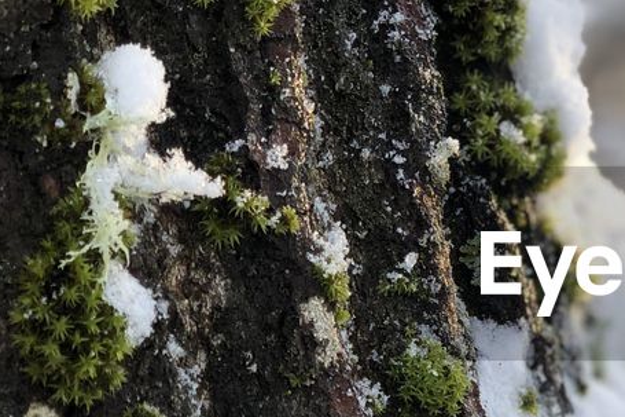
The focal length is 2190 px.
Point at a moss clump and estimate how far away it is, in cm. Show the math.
Pixel: (67, 314)
Opposite edges: (59, 201), (76, 405)
Size in pixels = sqrt((76 - 59)**2 + (405 - 201)**2) = 205 px
True size ~ 4.3 cm
Depth = focal length * true size / size in pixels = 2190 * 4.3 / 205 = 45.9 cm
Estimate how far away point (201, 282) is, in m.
0.489
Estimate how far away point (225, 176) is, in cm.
49.1
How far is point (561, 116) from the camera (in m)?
0.611
